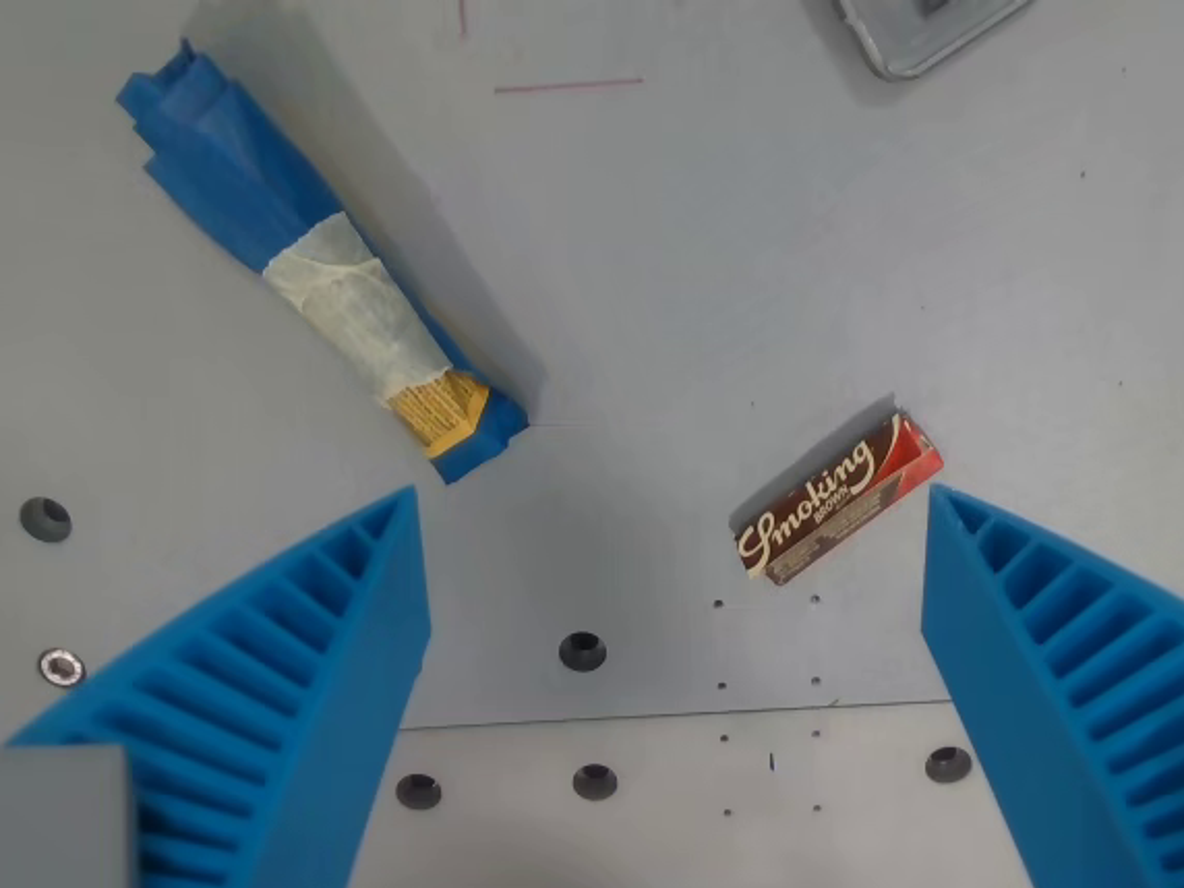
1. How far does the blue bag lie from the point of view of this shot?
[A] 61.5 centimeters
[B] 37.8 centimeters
B
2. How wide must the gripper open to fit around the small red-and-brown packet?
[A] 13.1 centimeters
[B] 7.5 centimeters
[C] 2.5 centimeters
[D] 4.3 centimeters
C
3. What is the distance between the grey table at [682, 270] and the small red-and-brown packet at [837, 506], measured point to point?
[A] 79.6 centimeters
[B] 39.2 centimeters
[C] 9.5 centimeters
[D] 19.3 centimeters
C
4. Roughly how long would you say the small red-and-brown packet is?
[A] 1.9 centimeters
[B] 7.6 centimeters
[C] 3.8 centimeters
B
